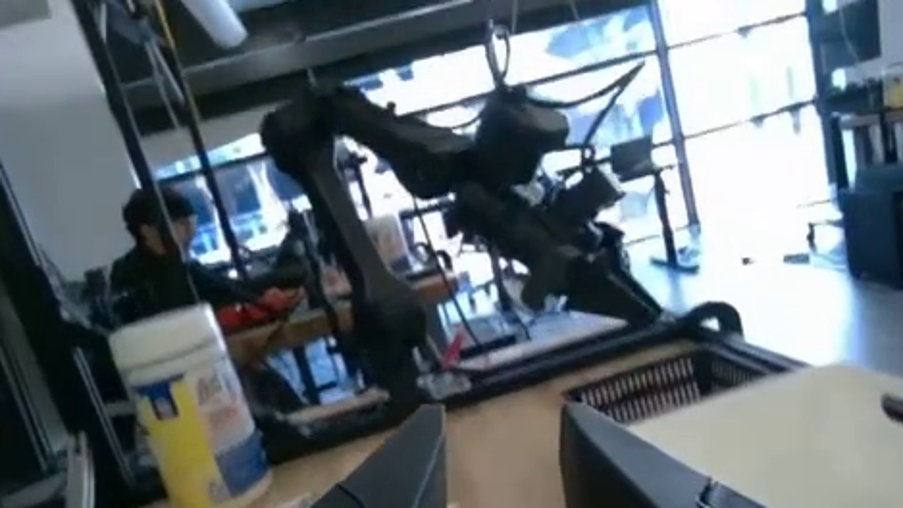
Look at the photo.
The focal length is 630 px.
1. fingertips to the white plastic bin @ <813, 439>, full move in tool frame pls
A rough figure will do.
Right: 0.24 m, then down: 0.17 m, then forward: 0.29 m.
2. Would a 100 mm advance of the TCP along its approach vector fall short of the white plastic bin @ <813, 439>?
Yes.
